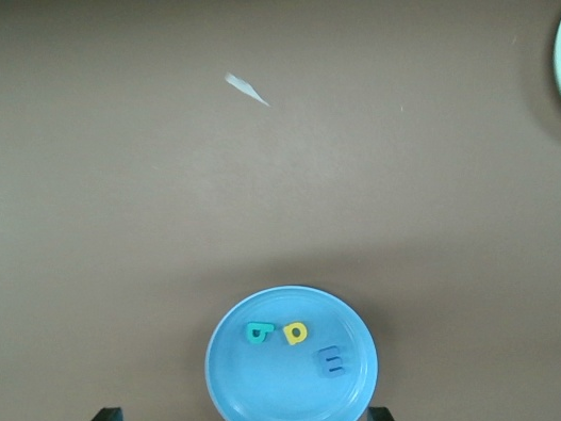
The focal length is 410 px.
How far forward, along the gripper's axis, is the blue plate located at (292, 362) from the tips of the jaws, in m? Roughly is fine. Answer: around 0.32m
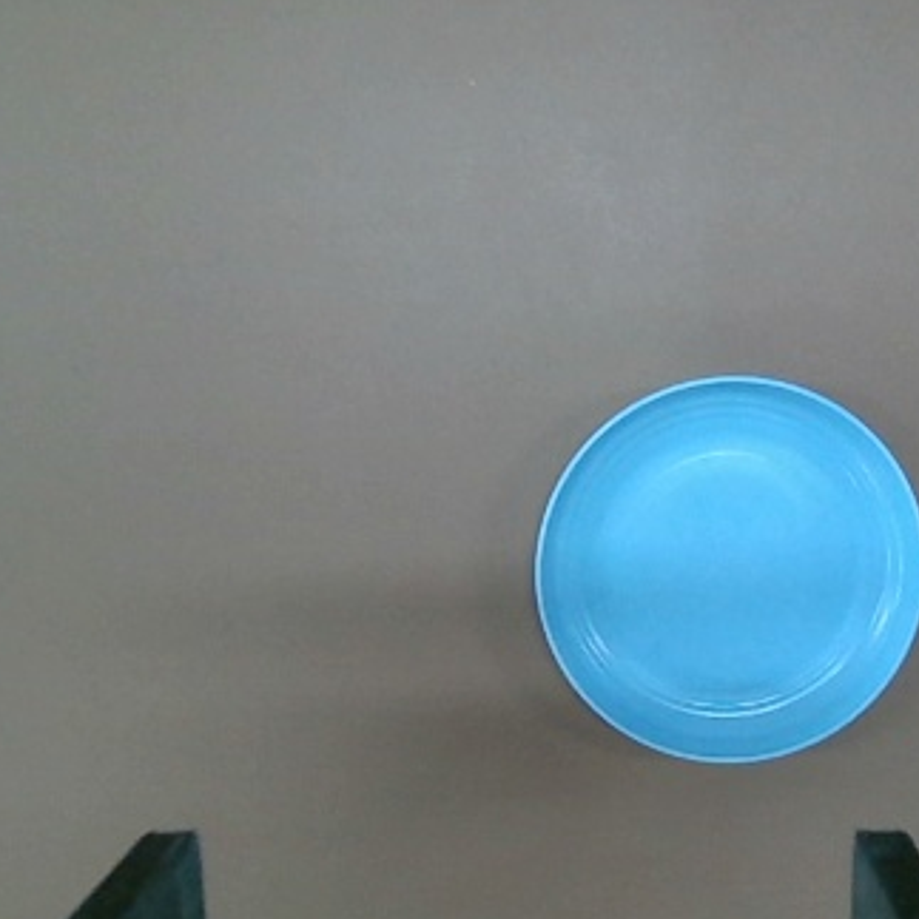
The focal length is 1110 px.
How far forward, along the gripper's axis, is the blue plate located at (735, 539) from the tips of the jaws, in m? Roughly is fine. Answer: around 0.41m
